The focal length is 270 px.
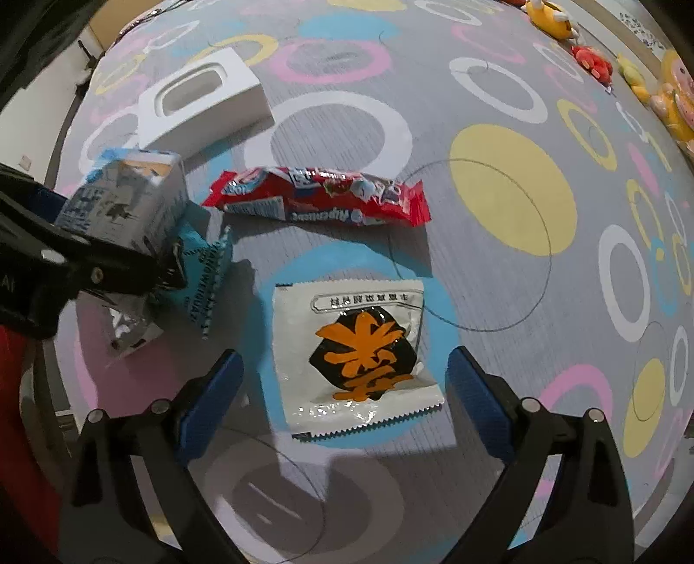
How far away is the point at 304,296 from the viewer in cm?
12.3

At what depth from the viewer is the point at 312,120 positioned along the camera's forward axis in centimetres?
15.8

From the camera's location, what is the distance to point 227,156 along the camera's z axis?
15.0 cm

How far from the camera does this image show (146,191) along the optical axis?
9.6 centimetres

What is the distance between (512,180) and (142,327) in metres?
0.244

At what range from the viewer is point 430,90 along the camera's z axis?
16.9 cm

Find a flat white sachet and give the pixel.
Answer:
(356, 355)

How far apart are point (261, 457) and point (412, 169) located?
0.595 ft

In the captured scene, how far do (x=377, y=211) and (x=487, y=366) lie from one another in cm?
9.7

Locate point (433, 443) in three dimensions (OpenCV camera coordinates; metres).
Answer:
(0.044, 0.083, 0.112)

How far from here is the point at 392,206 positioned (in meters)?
0.115

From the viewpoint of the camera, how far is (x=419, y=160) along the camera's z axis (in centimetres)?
15.0

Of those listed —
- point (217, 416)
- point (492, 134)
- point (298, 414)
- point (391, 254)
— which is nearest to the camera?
point (217, 416)

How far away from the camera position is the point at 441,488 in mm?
105

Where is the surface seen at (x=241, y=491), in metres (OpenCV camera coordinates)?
(-0.057, 0.115, 0.102)

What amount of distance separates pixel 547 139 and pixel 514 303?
0.163 metres

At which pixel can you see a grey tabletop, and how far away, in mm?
[433,65], 180 mm

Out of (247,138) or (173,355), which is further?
(247,138)

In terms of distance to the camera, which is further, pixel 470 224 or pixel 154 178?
pixel 470 224

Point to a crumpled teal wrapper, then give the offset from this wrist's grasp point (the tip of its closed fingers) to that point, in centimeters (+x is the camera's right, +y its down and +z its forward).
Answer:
(208,273), offset (-6.4, -3.9, -1.9)
